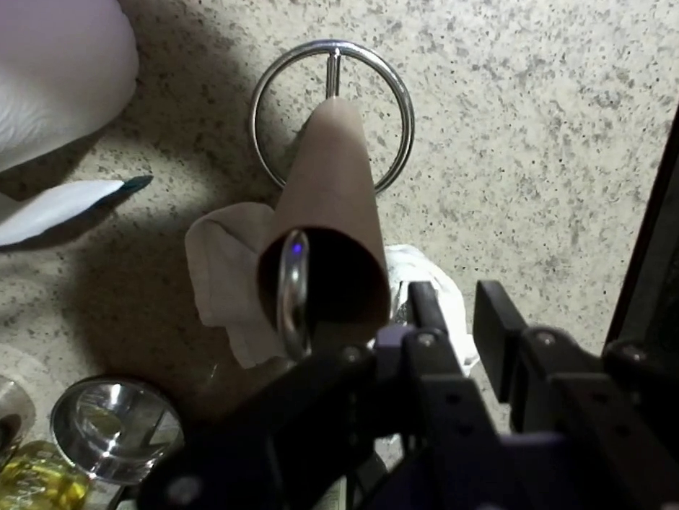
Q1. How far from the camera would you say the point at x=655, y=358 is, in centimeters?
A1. 12 centimeters

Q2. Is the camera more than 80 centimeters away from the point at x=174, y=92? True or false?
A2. false

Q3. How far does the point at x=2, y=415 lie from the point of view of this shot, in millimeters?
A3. 511 millimeters

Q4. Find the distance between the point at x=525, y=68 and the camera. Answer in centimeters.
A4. 41 centimeters

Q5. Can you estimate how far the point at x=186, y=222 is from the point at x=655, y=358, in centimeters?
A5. 41 centimeters

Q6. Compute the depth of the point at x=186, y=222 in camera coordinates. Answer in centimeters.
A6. 47 centimeters

